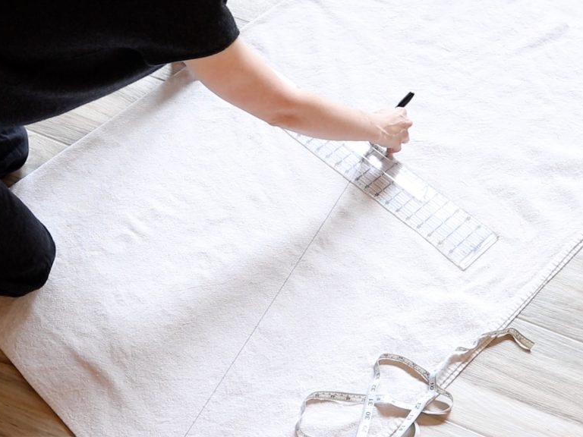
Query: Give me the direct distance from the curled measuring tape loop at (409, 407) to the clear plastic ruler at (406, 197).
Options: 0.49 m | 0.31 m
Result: 0.31 m
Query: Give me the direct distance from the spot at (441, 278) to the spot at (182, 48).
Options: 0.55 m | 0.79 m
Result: 0.55 m
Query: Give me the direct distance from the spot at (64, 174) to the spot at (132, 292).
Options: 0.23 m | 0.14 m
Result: 0.23 m
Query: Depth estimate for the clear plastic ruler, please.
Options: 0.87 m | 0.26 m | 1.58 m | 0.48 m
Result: 1.58 m
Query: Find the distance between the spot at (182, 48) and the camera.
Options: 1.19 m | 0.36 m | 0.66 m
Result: 1.19 m
